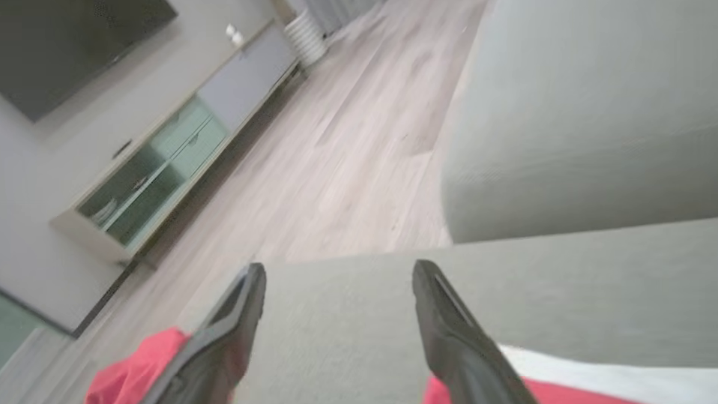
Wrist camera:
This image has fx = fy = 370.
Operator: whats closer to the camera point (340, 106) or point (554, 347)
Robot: Point (554, 347) is closer to the camera.
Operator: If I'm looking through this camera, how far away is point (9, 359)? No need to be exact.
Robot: Roughly 1.8 meters.
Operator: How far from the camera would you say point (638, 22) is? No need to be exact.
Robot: Estimated at 0.5 meters.
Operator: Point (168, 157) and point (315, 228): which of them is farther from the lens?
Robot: Point (168, 157) is further.
